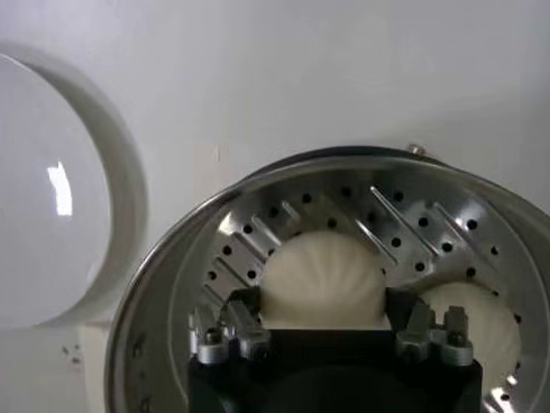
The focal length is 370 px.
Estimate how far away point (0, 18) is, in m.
0.390
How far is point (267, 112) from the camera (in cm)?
38.9
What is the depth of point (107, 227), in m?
0.406
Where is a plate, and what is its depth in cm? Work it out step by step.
Position in the image: (25, 189)
Edges: (26, 67), (26, 326)
Apparent span = 326 − 67 = 259 px
True span ≈ 29.9 cm
Distance from the camera = focal length × true span / apparent span = 370 × 29.9 / 259 = 42.7 cm
